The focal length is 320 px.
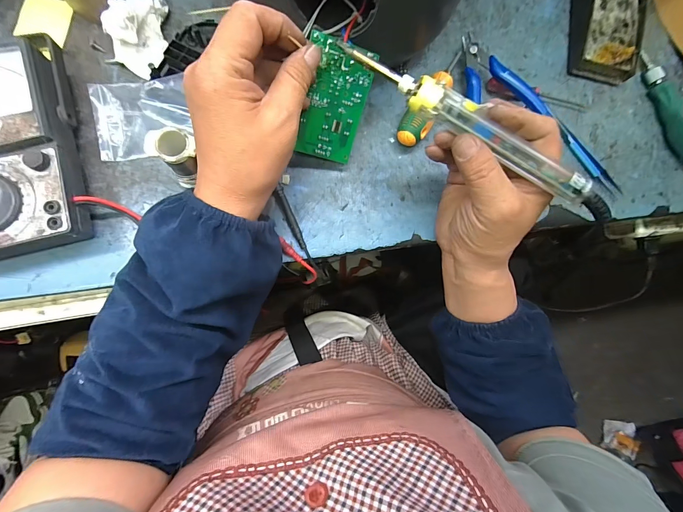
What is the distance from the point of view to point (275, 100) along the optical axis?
0.709 feet

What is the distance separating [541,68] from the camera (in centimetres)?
37.0

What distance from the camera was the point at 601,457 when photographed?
0.27 m

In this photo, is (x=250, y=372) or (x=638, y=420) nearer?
(x=250, y=372)

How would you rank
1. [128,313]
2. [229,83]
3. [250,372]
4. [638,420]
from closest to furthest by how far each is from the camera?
[229,83], [128,313], [250,372], [638,420]

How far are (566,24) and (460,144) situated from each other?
0.989 ft

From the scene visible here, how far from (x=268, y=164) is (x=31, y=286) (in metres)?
0.25

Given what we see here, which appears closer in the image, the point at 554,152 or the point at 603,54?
the point at 554,152

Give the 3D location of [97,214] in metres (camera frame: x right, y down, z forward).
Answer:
(-0.225, -0.039, 0.296)

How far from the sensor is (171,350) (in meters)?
0.25

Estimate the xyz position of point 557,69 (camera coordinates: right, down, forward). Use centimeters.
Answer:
(25.1, -21.7, 37.3)

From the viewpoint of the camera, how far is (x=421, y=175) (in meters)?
0.34

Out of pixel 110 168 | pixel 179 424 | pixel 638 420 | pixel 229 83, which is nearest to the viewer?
pixel 229 83

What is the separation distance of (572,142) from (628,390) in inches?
55.27

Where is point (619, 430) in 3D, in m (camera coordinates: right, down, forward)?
(1.037, 0.652, 1.196)

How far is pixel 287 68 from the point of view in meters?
0.22

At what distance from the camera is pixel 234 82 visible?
19.6 centimetres

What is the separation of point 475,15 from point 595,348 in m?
1.39

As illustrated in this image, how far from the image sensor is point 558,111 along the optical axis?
36.4 cm

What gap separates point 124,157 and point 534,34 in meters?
0.47

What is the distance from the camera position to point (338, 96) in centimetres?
28.7

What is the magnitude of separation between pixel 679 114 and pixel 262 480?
0.56 meters

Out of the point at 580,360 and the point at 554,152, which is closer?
the point at 554,152
